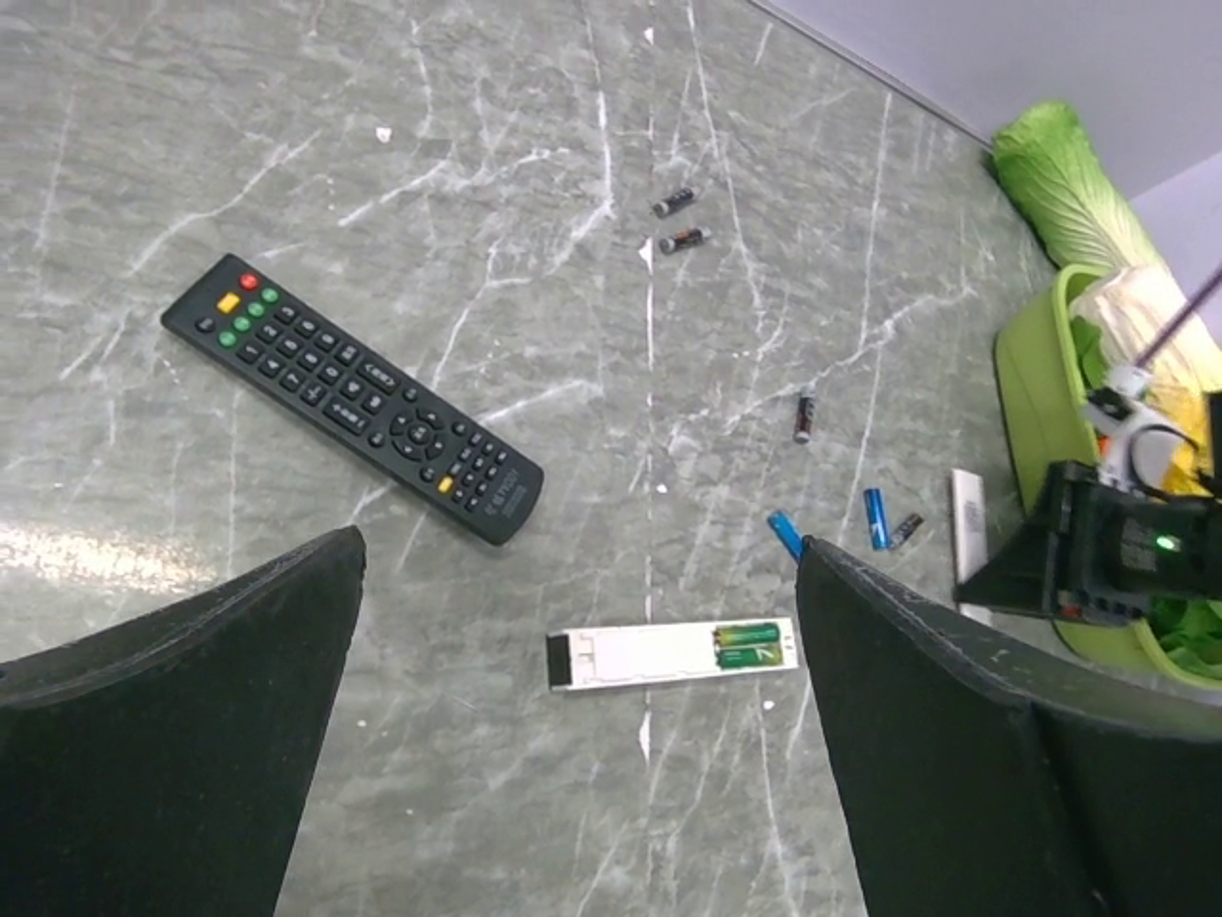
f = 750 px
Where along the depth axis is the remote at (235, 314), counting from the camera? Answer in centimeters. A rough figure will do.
34 cm

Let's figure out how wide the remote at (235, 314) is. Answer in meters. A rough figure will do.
0.04 m

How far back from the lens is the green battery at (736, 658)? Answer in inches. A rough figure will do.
16 in

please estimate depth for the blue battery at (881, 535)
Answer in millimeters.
523 mm

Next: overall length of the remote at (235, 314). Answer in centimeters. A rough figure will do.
18 cm

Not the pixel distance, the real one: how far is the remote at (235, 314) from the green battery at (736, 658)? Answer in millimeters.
306 mm

